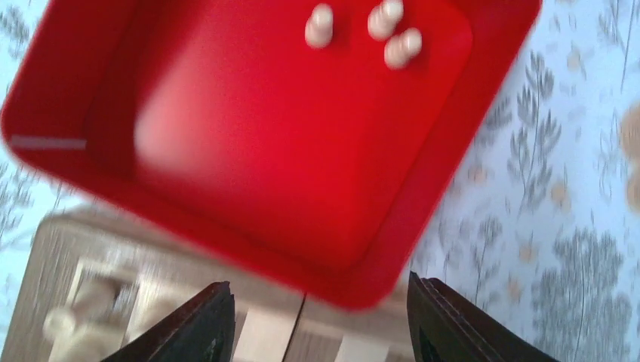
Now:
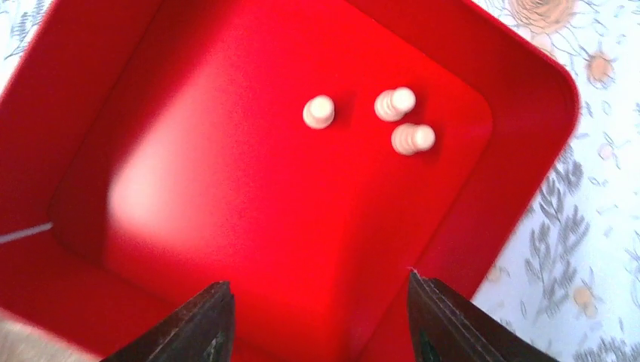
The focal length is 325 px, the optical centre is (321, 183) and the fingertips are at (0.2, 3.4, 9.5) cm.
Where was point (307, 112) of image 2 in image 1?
[309, 26]
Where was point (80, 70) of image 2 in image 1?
out of view
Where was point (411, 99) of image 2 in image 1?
[400, 8]
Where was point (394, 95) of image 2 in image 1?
[384, 6]
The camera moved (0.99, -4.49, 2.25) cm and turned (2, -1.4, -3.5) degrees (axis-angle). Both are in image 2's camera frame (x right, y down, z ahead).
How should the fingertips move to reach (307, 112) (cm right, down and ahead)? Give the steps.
Match in image 1: (309, 26)
Lens distortion: small
Without the rotation = (309, 26) rotated by (-2, 1.4, 3.5) degrees = (326, 40)
Parallax in y = 40 - 112 = -72 px
Pixels from centre = 40 - 183 = -143 px
Depth = (focal length × move down - pixels from centre × move ahead) / parallax = (325 × (-4.49) - (-143) × 2.25) / (-72) = (-1459.25 - (-321.75)) / (-72) = -1137.5 / (-72) = 15.8 cm
Right of the camera = (x - centre x) × depth / focal length = (307 - 321) × 15.8 / 325 = -0.7 cm
Down from the camera = (y - centre y) × depth / focal length = (112 - 183) × 15.8 / 325 = -3.5 cm
From the fingertips = (right, down, depth) - fingertips = (-0.7, -3.5, 15.8) - (0.2, 3.4, 9.5) = (-0.9, -6.9, 6.3) cm
Would closing now pinch that exact spot? no
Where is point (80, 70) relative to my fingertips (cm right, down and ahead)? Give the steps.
Match in image 1: out of view, so can't triangulate
Estimated depth ≈ 13.3 cm
Right of the camera ≈ -10.0 cm
Down from the camera ≈ -4.7 cm
From the fingertips = (right, down, depth) - fingertips = (-10.0, -4.7, 13.3) - (0.2, 3.4, 9.5) = (-10.2, -8.1, 3.8) cm
Would closing now pinch that exact spot? no
